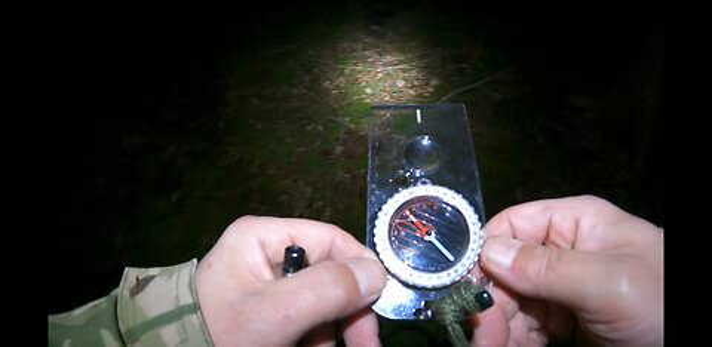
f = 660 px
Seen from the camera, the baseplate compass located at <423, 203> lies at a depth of 35.8 cm.
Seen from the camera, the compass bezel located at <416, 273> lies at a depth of 34.1 cm.
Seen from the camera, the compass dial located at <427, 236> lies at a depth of 34.9 cm.
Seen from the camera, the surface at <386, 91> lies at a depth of 48.1 cm.
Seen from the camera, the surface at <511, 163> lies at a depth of 45.4 cm.
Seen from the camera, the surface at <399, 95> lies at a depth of 47.7 cm.
